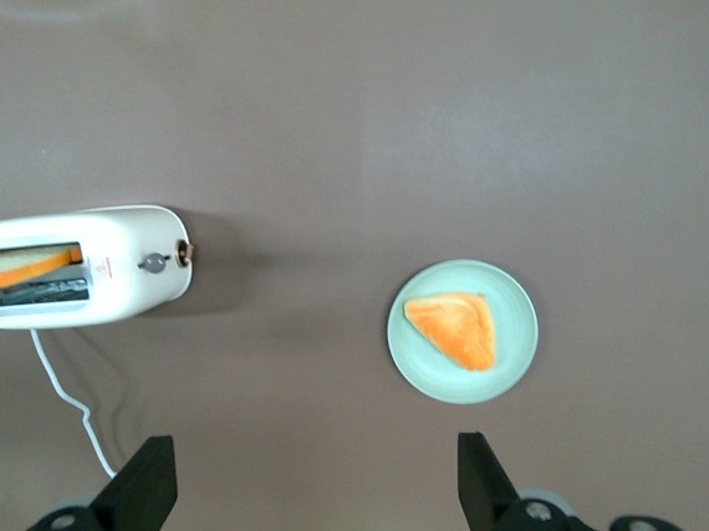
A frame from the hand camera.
Say the depth of the spot at 550,307. Round it. Tell me briefly.
I'd say 65 centimeters.
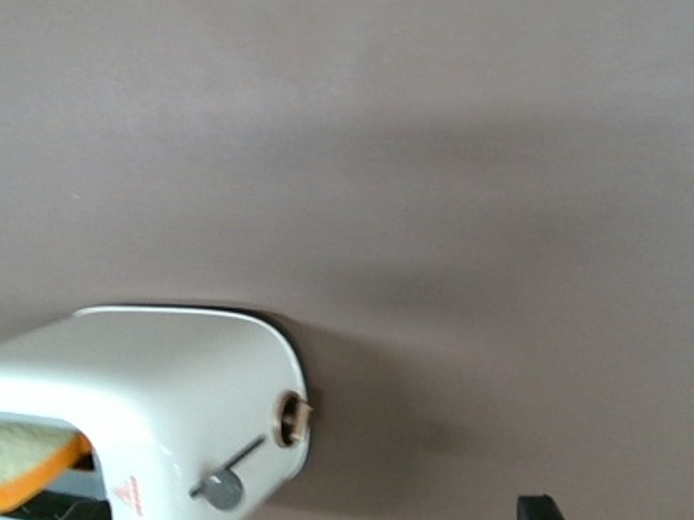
Say the depth of the spot at 123,506. Round it. Tell me briefly.
I'd say 39 centimeters.
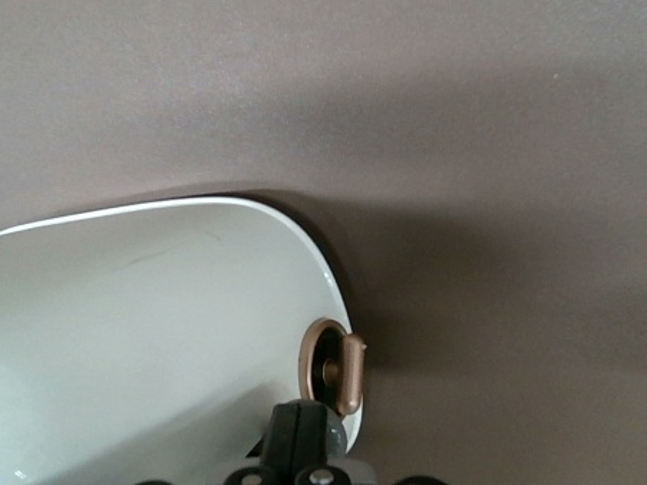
Say the depth of the spot at 204,126. Round it. Tell me briefly.
I'd say 25 centimeters.
